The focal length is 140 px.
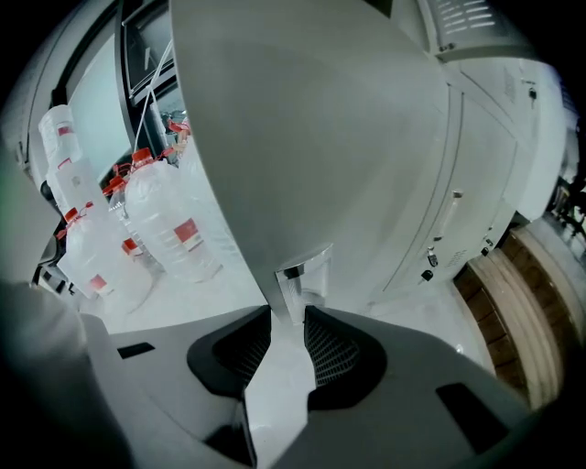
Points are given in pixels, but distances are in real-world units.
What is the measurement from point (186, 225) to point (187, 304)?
307 millimetres

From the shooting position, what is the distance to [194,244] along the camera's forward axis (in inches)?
17.10

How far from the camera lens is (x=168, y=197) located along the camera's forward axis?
31.8 centimetres

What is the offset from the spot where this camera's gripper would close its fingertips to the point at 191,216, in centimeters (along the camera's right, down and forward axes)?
(-29.6, -11.8, 26.9)

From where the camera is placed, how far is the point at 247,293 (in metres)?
0.439

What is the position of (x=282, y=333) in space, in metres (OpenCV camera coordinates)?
(-0.018, 0.257, 0.324)

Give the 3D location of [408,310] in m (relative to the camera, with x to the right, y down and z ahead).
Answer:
(0.329, 0.203, 0.282)

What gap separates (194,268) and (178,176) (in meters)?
0.336

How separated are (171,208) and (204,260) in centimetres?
23.0

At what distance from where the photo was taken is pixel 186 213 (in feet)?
1.231

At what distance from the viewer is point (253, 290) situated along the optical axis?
0.443 metres

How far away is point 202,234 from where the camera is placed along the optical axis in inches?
16.58

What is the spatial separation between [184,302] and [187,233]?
0.285 metres

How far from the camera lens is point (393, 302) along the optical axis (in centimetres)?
31.0

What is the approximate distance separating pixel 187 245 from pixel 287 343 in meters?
0.440

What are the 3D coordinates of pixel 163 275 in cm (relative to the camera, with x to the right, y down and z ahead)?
(-64.9, 19.6, 55.2)

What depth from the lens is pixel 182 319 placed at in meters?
0.391

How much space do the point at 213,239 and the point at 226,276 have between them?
0.596 feet

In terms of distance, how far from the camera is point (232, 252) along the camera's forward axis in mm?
420
